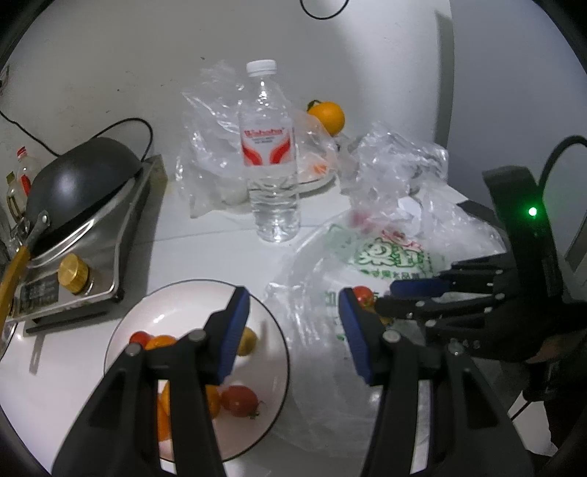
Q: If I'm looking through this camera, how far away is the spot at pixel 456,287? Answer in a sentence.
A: In camera coordinates, the spot at pixel 456,287 has a depth of 15.8 cm.
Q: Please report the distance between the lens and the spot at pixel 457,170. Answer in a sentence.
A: The picture puts the spot at pixel 457,170 at a depth of 50.8 cm.
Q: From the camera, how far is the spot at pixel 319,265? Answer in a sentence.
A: The distance from the camera to the spot at pixel 319,265 is 23.7 cm.
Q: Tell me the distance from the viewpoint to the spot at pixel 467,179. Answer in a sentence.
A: Relative to the camera, the spot at pixel 467,179 sits at a depth of 48.2 cm.
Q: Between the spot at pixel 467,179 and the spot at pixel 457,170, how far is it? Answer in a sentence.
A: The spot at pixel 457,170 and the spot at pixel 467,179 sit about 4.5 cm from each other.
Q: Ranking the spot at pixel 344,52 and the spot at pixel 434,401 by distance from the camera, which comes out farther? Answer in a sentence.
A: From the camera's viewpoint, the farther of the spot at pixel 344,52 and the spot at pixel 434,401 is the spot at pixel 344,52.
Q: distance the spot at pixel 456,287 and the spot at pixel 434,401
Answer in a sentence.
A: The Euclidean distance from the spot at pixel 456,287 to the spot at pixel 434,401 measures 14.8 cm.
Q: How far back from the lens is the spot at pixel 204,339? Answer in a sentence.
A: The range from the camera to the spot at pixel 204,339 is 7.3 cm.
